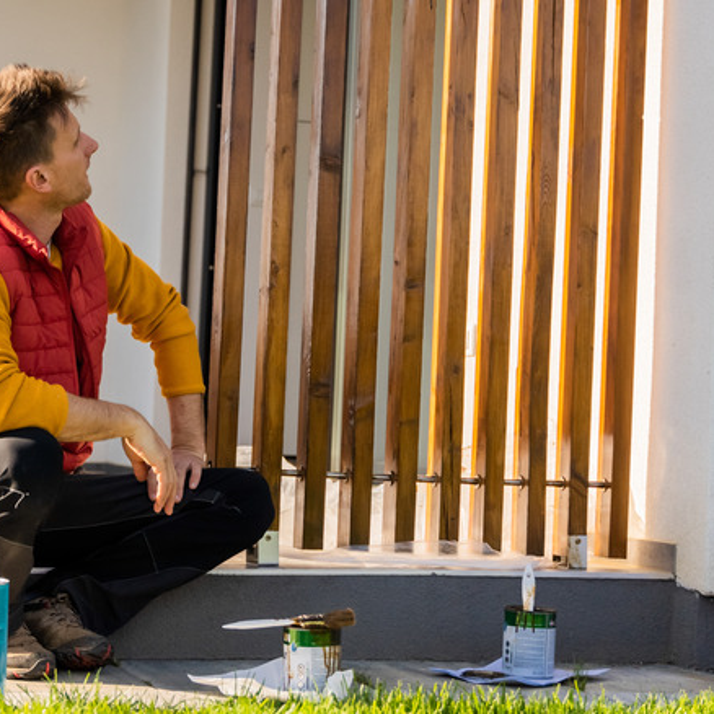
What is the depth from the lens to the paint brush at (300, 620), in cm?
227.3
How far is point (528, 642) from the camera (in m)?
2.479
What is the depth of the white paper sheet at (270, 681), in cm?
227.7
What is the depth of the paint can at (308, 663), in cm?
218.8
